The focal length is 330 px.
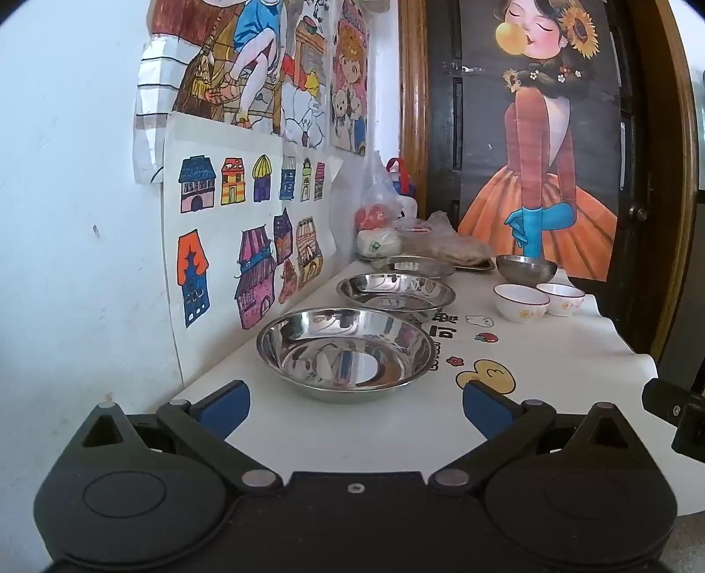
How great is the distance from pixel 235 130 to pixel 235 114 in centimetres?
1.8

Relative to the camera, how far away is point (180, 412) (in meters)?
0.083

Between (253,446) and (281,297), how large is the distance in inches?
9.55

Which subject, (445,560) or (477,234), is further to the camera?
(477,234)

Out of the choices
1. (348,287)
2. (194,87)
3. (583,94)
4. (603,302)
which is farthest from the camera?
(603,302)

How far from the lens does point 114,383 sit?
189mm

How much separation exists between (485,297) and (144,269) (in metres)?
0.494

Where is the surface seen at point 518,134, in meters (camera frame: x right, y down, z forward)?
(0.537, -0.558, 0.883)

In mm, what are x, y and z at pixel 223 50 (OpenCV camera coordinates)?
(-126, -242, 226)

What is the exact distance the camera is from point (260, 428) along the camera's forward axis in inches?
9.12

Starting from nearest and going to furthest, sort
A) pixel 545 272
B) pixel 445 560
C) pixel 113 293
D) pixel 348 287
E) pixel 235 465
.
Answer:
pixel 445 560
pixel 235 465
pixel 113 293
pixel 348 287
pixel 545 272

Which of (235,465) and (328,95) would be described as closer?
(235,465)

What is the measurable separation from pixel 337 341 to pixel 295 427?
11.1 centimetres

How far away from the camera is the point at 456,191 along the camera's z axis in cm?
101.0

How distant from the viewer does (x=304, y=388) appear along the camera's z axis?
251 millimetres

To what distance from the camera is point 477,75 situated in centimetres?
84.2

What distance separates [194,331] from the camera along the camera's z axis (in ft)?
0.904

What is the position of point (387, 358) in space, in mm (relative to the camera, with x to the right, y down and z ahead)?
(30, 51, 311)

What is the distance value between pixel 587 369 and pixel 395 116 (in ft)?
2.500

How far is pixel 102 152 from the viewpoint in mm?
151

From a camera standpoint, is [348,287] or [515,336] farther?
[348,287]

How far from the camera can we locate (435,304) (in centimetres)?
44.6

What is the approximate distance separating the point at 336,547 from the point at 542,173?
1.167 m
